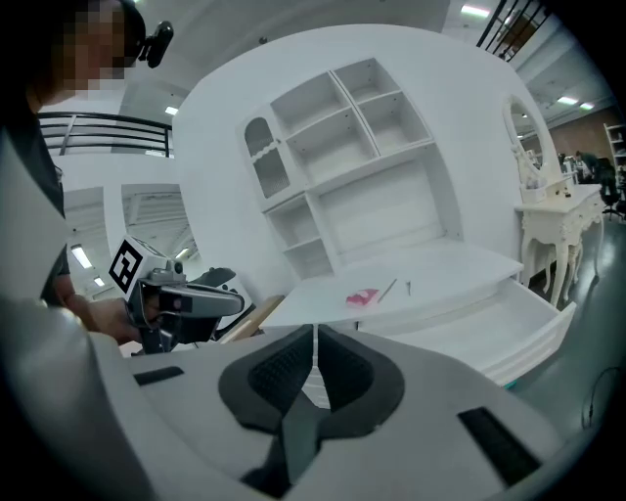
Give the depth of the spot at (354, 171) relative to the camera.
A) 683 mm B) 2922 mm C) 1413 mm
A) 683 mm
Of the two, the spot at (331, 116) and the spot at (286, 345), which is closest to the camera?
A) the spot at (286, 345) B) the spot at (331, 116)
A) the spot at (286, 345)
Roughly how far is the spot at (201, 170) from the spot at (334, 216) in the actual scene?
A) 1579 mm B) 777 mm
A) 1579 mm
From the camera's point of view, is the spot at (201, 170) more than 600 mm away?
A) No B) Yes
B) Yes
